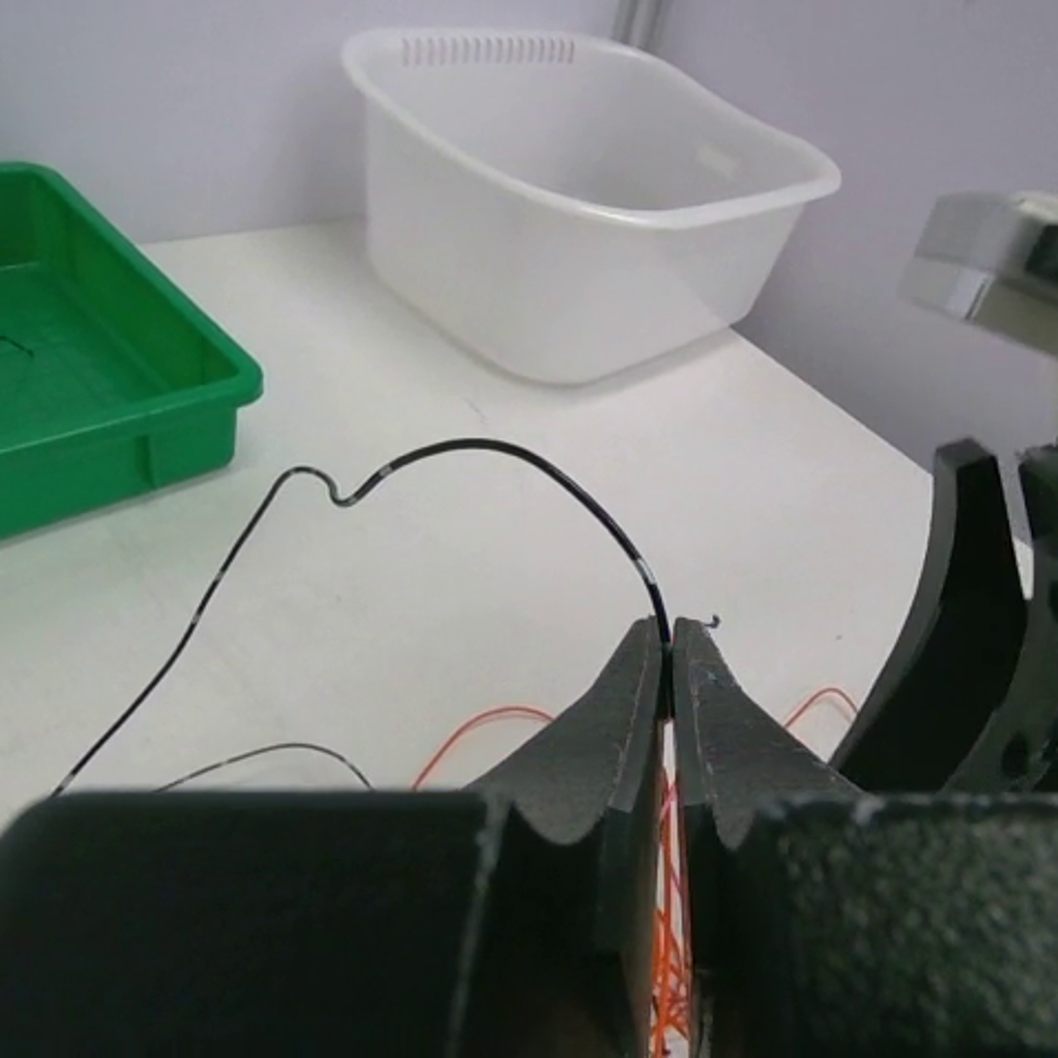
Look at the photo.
1. which is deeper the green tray or the white basket
the white basket
2. What's the actual width across the white basket?
~13.3 in
3. How far is it from the white basket seen at x=578, y=211 over to the green tray seen at x=91, y=428?
~10.9 in
